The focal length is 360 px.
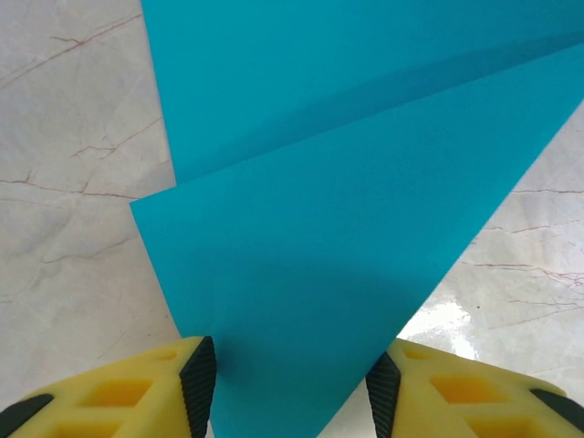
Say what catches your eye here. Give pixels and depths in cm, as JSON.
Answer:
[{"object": "counter", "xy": [73, 228], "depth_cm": 9.7}]

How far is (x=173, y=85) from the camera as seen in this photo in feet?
0.314

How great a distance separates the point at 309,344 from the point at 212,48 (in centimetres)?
8.1

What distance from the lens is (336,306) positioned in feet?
0.284

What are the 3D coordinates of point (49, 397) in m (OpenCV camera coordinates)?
(-0.041, 0.031, 0.061)

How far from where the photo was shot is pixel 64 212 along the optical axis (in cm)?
9.6

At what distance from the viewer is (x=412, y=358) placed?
7.5 cm

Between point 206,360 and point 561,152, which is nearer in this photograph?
point 206,360

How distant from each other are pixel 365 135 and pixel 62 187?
81mm

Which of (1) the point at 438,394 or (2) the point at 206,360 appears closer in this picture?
(1) the point at 438,394

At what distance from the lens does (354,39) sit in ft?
0.310

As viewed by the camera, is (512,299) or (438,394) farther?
(512,299)

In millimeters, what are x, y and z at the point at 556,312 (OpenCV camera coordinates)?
(83, 29, 109)

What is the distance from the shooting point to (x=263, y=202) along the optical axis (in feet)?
0.297

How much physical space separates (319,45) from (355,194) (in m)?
0.042

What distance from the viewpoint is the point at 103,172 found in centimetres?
9.7

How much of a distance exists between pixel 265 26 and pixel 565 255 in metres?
0.111

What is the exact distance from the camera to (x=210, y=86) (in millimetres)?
95
